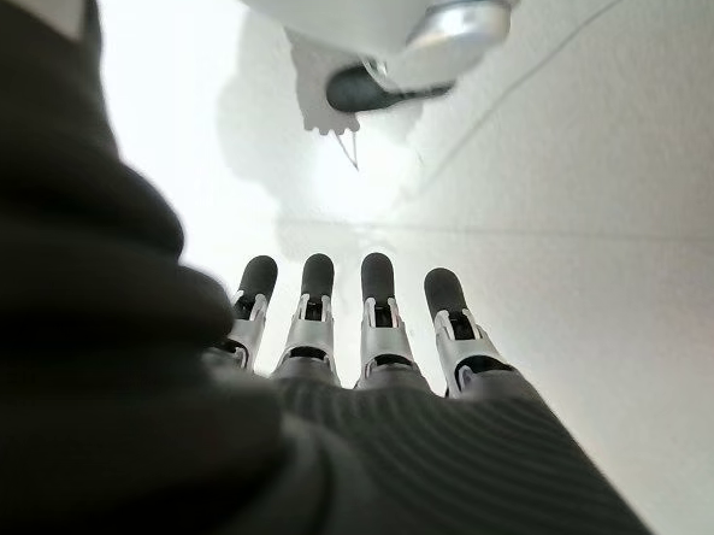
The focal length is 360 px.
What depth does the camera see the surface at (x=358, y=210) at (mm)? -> The camera sees the surface at (x=358, y=210) at a depth of 592 mm.
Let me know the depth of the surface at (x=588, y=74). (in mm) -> The surface at (x=588, y=74) has a depth from the camera of 537 mm.
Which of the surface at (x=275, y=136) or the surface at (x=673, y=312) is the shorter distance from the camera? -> Of the surface at (x=275, y=136) and the surface at (x=673, y=312), the camera is closer to the surface at (x=275, y=136).
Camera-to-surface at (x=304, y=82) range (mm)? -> The distance from the camera to the surface at (x=304, y=82) is 530 mm.
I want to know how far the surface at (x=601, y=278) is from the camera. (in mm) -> The depth of the surface at (x=601, y=278) is 637 mm.
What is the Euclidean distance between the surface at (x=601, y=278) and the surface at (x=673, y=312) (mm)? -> The Euclidean distance from the surface at (x=601, y=278) to the surface at (x=673, y=312) measures 146 mm.
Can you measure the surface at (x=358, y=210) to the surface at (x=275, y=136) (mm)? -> The distance from the surface at (x=358, y=210) to the surface at (x=275, y=136) is 177 mm.
